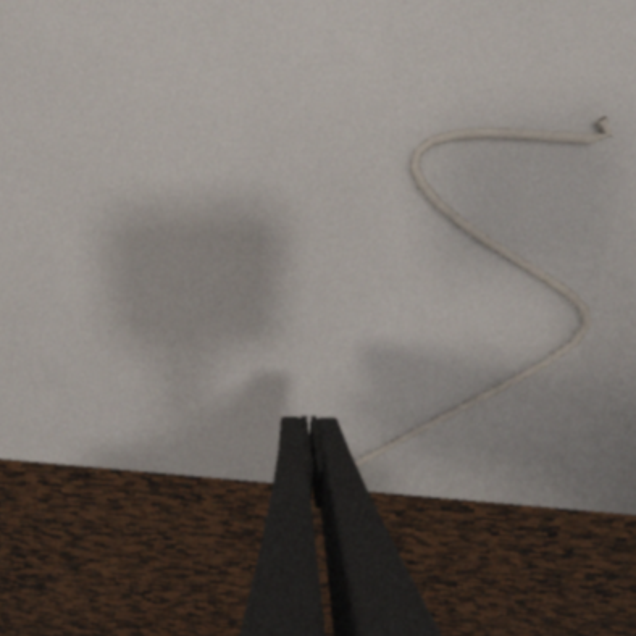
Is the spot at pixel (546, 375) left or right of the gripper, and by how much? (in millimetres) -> Right: 110 millimetres.
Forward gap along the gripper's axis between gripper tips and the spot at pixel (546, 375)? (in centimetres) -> 7.0 centimetres.
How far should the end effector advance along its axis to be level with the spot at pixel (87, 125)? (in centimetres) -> 7.5 centimetres.
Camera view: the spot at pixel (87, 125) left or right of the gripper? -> Left.
